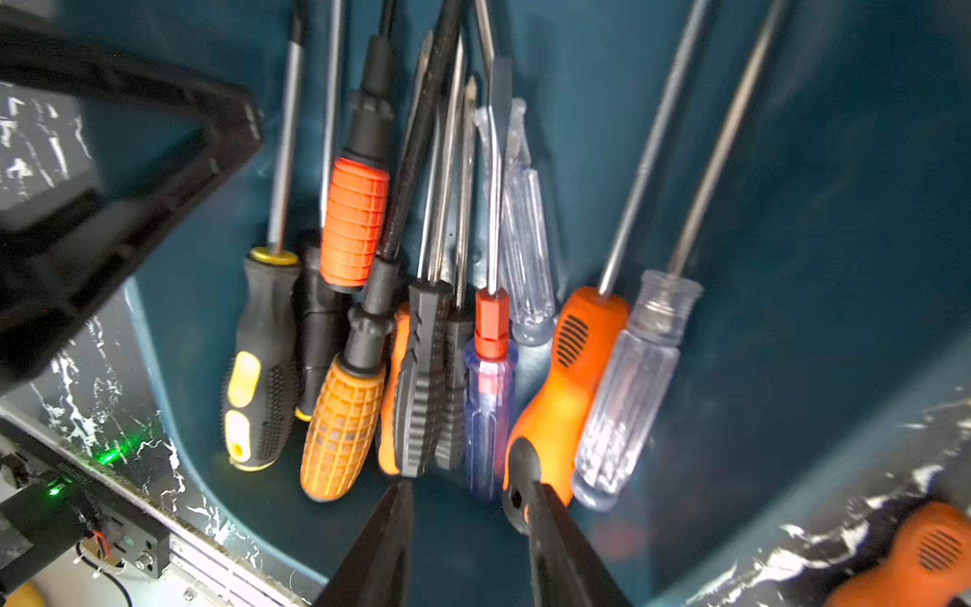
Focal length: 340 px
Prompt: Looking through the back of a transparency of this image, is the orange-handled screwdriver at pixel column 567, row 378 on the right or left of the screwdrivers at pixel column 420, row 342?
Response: Left

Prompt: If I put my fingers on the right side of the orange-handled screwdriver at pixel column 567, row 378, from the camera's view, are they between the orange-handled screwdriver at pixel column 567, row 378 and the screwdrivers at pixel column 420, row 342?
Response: No

